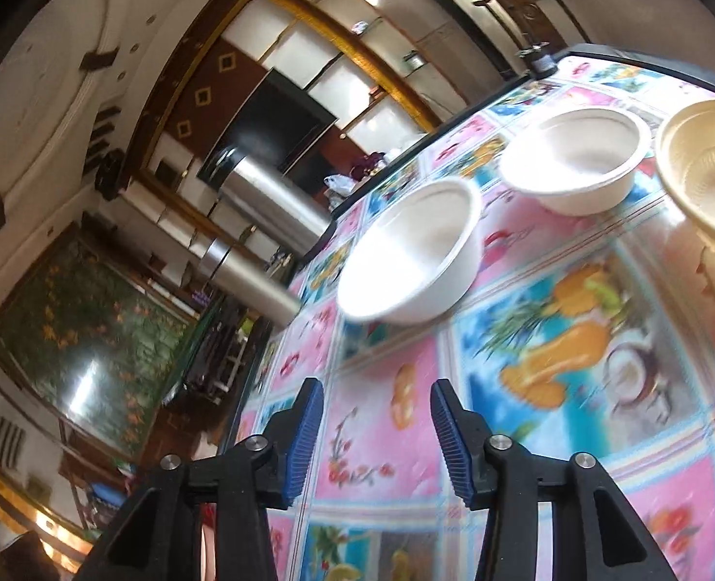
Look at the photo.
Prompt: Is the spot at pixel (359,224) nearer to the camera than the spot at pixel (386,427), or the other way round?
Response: spot at pixel (386,427)

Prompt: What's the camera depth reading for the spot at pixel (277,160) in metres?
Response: 2.28

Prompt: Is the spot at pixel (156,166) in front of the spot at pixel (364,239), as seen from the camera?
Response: no

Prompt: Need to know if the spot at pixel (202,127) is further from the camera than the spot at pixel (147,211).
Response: no

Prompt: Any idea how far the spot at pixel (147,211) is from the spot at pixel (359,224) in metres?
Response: 3.19

